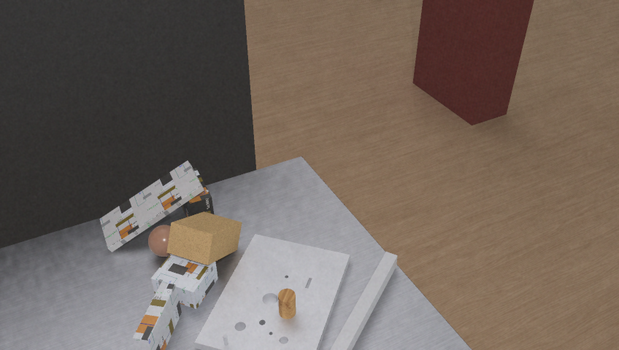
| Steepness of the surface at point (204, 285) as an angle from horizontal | 90° |
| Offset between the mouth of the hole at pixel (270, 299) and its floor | 0.7 centimeters |
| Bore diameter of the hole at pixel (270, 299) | 1.9 centimeters |
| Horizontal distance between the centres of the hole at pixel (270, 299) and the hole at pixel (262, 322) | 3.6 centimeters |
